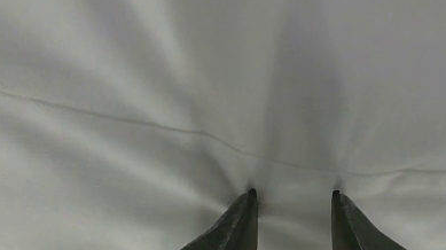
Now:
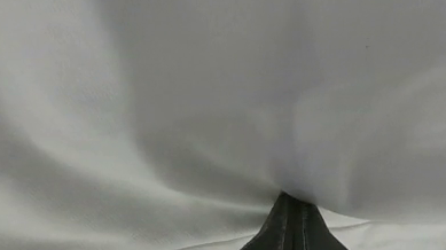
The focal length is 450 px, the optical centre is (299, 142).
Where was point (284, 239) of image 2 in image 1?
on the gripper
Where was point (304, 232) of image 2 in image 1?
on the gripper
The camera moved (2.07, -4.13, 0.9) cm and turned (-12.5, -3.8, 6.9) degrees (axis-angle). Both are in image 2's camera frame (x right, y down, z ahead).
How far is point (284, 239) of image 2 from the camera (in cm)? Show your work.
Match in image 1: it moves with the camera, so can't triangulate
Depth ~ 10.4 cm
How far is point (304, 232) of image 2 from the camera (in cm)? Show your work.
Match in image 1: it moves with the camera, so can't triangulate
Depth ~ 10.8 cm
